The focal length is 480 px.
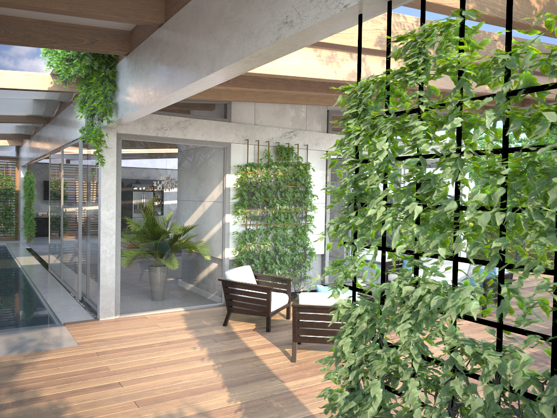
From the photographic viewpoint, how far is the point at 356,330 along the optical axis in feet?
7.77

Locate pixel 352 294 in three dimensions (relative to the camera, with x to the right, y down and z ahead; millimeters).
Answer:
(378, 433, 2454)

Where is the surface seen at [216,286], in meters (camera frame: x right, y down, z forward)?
(-1.00, 1.26, 7.82)

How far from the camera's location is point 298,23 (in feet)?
8.82

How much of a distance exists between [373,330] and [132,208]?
542 cm

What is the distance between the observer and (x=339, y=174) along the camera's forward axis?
2.51 meters

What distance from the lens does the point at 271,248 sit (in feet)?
27.4

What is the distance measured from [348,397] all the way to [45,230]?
782 inches

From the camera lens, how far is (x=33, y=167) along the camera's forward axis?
19899 mm

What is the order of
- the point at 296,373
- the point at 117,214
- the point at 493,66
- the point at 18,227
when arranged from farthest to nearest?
the point at 18,227
the point at 117,214
the point at 296,373
the point at 493,66

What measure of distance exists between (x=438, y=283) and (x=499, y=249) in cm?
35

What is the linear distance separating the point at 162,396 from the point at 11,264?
10.1 meters

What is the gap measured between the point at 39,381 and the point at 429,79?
14.5ft

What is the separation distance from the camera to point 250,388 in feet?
14.7

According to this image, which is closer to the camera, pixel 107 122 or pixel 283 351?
pixel 283 351

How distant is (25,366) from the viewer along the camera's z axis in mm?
4944

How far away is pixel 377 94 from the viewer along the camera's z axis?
87.7 inches

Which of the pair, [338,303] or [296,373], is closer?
[338,303]

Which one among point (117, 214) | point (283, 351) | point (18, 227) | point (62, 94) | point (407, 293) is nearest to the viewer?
point (407, 293)

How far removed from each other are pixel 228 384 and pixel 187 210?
11.5 feet

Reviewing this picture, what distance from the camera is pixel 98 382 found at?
4.55 meters

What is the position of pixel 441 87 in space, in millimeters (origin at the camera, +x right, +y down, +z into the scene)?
(2425, -1810, 7181)

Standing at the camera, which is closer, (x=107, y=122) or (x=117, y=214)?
(x=107, y=122)
